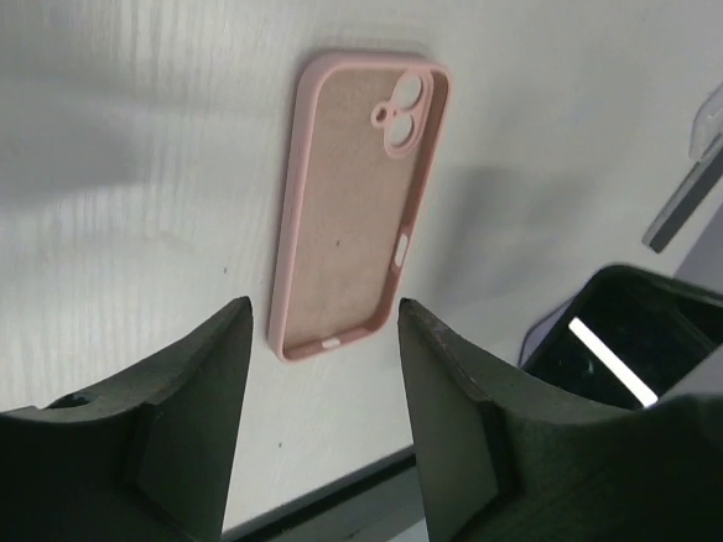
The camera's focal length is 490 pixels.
| the pink phone case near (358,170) distance (gripper tips) (centimetres) | 9.2 |
